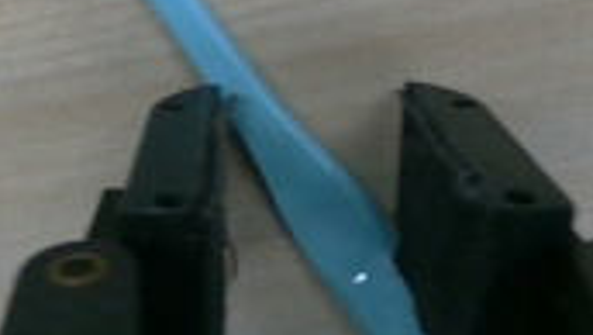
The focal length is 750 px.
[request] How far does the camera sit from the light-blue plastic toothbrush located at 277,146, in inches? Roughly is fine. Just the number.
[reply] 4
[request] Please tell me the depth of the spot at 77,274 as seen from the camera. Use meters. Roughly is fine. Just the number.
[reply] 0.07
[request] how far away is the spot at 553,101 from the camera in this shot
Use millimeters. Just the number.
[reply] 110
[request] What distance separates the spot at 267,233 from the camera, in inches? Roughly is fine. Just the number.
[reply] 4
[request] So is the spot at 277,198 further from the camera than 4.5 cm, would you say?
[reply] Yes
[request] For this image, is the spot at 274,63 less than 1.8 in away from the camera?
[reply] No
